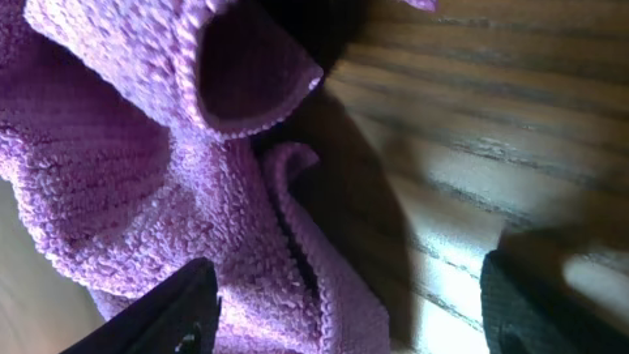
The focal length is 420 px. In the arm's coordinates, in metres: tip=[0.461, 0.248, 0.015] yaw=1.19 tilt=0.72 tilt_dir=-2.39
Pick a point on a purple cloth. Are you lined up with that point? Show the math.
Purple cloth: pixel (119, 80)
Spot straight below the gripper: (391, 254)
Offset right in the picture ~ -0.034 m
Offset up in the picture ~ 0.045 m
Picture right, in the arm's axes = (cos(yaw), sin(yaw)) = (cos(1.19), sin(1.19)) = (0.372, 0.928)
Picture up, in the arm's axes = (-sin(yaw), cos(yaw)) = (-0.928, 0.372)
Move = offset right * picture right + offset up * picture up = -0.034 * (0.372, 0.928) + 0.045 * (-0.928, 0.372) = (-0.054, -0.015) m
New position = tip + move = (0.461, 0.248) + (-0.054, -0.015) = (0.407, 0.233) m
Distance to move = sqrt((-0.054)**2 + (-0.015)**2) = 0.056 m
Lined up (within 0.02 m)? 0.056 >= 0.02, so no
